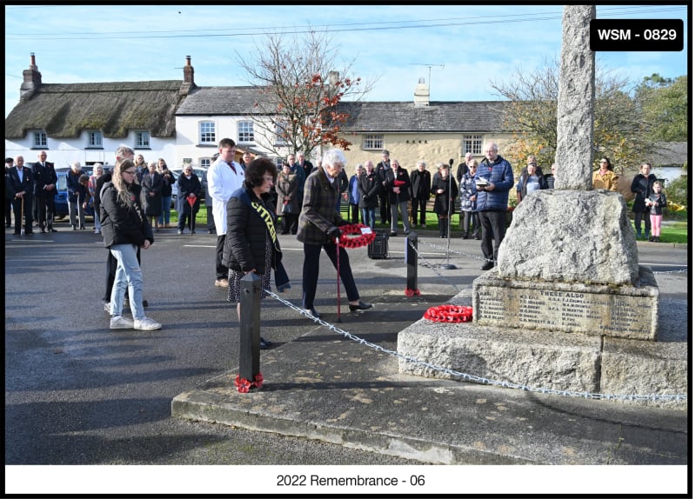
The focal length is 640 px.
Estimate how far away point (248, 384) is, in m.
5.03
